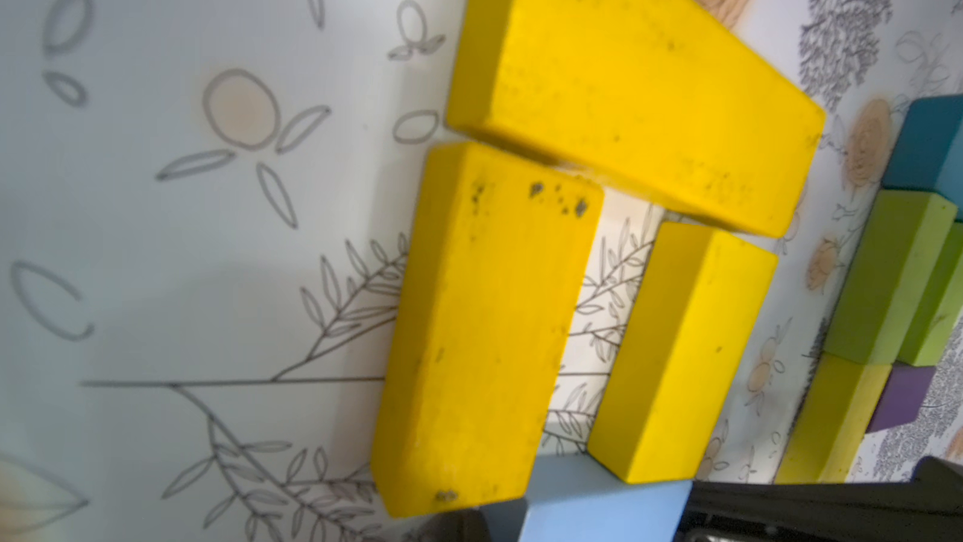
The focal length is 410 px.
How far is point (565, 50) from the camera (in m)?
0.06
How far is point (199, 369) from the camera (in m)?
0.06
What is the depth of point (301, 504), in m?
0.08
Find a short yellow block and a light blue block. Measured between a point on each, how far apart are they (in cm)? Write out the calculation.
Short yellow block: at (710, 273), depth ~ 9.2 cm
Light blue block: at (589, 530), depth ~ 9.7 cm
Gap in the image plane ~ 6.2 cm
Depth gap = 9.7 - 9.2 = 0.5 cm
Distance = sqrt(gap in the image plane**2 + depth gap**2) = sqrt(6.2**2 + 0.5**2) = 6.2 cm
